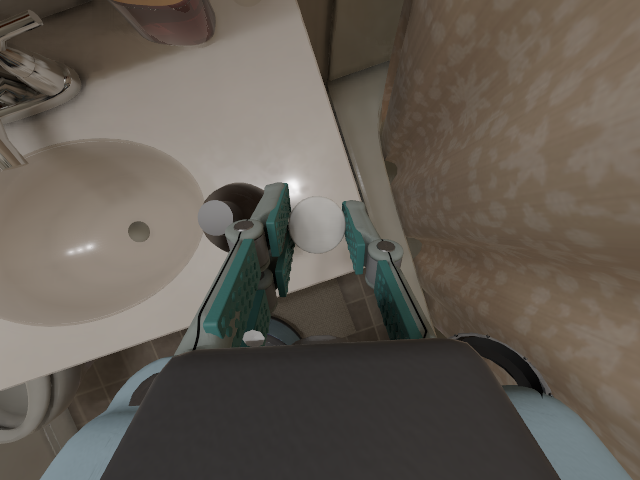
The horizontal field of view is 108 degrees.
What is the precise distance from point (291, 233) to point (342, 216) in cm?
3.0

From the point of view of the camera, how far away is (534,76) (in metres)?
0.25

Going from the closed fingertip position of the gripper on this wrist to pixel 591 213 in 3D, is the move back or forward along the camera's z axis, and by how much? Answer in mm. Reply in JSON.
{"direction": "forward", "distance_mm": 68}

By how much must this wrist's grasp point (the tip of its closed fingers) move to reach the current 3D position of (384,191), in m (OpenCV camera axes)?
(0.200, -0.144, 0.589)

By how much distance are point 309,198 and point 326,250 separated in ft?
0.10

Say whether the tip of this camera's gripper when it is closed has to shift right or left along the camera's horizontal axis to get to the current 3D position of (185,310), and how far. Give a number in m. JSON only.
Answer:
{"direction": "left", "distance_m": 0.200}

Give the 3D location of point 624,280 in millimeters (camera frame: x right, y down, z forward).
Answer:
(316, 42, 243)

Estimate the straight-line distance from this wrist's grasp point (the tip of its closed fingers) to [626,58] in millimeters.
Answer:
259

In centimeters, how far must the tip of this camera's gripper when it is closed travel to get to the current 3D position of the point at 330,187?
22.1

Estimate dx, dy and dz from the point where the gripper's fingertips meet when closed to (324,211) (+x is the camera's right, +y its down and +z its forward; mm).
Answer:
(4, -10, -1)

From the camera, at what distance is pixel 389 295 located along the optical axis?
79 millimetres

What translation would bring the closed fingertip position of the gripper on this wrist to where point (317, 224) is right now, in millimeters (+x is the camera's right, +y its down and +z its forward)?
(0, -3, -1)

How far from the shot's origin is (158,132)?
1.088 feet

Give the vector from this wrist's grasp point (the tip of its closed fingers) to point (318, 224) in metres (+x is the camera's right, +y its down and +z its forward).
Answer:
(0.001, -0.003, -0.001)

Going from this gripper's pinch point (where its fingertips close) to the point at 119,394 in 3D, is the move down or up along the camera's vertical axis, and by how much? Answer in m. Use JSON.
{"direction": "down", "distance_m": 0.033}

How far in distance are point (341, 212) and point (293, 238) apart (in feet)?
0.10

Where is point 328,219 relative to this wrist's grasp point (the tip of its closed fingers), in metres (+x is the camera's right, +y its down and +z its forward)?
(0.006, -0.006, -0.001)

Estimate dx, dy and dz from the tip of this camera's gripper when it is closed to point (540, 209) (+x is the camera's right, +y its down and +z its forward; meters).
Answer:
(0.232, -0.026, 0.111)

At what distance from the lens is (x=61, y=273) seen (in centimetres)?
43.3

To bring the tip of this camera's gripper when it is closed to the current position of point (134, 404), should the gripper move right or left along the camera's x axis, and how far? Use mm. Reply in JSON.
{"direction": "left", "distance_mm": 30}
